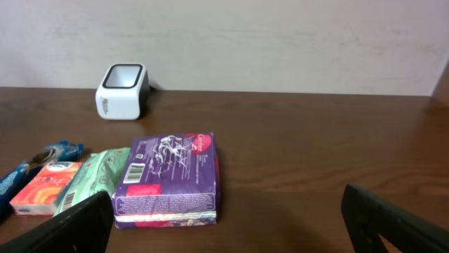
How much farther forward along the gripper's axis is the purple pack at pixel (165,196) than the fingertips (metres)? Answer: Approx. 0.117 metres.
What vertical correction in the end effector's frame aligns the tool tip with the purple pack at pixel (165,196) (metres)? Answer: Down by 0.098 metres.
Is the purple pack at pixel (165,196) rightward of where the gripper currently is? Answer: Nope.
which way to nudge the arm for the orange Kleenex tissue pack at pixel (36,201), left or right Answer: Left.
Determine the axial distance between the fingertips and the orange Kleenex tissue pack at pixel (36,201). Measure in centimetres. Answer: Approx. 13.1 centimetres.
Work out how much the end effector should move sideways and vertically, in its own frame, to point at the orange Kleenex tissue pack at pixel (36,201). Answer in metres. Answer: Left by 0.219 metres / down by 0.120 metres.
